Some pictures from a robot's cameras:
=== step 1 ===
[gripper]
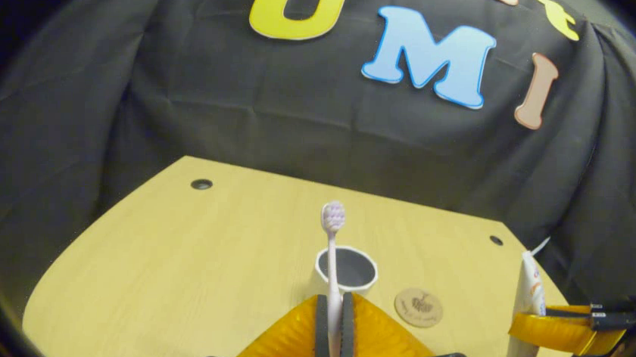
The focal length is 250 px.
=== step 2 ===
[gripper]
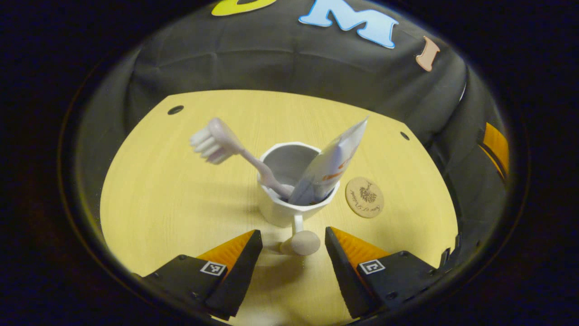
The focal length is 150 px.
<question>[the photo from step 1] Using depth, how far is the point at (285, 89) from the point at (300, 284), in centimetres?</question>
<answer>58.9</answer>
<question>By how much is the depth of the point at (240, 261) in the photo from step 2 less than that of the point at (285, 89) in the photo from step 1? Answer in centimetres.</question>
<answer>59.2</answer>
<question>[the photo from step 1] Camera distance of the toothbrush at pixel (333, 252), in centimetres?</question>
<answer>15.9</answer>
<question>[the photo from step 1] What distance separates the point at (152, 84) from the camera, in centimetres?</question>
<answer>66.5</answer>
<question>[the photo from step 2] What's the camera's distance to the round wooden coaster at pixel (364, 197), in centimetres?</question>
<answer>26.2</answer>
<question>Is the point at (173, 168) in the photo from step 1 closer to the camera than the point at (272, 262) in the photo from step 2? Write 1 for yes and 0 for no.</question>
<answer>0</answer>
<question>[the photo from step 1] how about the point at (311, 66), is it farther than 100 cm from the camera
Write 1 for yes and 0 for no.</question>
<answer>0</answer>
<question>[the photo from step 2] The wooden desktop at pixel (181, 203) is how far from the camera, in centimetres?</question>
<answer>17.9</answer>
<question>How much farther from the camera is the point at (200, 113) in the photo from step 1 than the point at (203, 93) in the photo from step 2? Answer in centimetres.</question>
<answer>29.6</answer>
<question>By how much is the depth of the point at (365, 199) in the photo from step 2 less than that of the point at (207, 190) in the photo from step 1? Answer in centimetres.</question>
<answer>34.1</answer>
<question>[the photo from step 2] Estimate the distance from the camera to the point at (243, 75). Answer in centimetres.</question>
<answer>42.9</answer>
